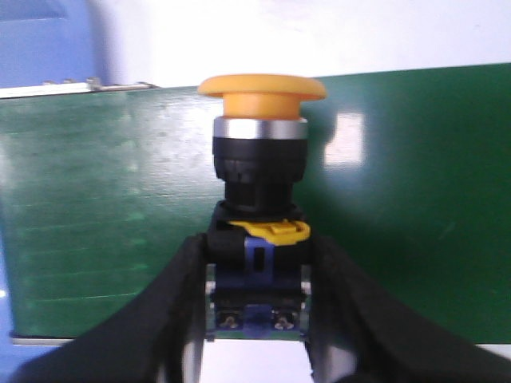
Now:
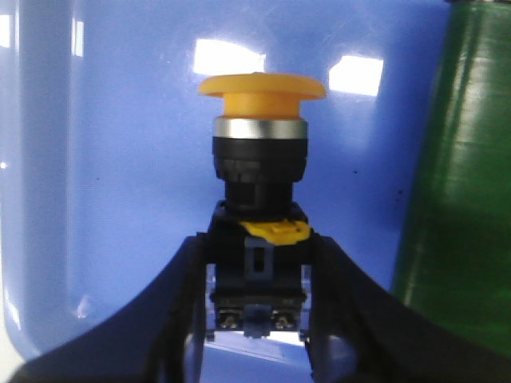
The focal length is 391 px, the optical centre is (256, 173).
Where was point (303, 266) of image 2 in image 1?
moved
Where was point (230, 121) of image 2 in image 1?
moved
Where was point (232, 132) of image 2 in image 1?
moved
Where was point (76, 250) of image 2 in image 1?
out of view
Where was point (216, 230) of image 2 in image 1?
on the gripper
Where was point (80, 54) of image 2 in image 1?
out of view
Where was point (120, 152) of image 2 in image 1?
out of view
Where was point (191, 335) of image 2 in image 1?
on the gripper
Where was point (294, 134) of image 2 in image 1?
moved
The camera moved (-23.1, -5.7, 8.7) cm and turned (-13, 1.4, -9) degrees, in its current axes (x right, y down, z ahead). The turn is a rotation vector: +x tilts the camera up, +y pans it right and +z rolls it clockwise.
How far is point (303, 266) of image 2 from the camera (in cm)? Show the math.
Same point in image 1: it moved, so can't triangulate
Depth ≈ 11.5 cm
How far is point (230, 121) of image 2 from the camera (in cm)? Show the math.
Same point in image 1: it moved, so can't triangulate
Depth ≈ 11.3 cm
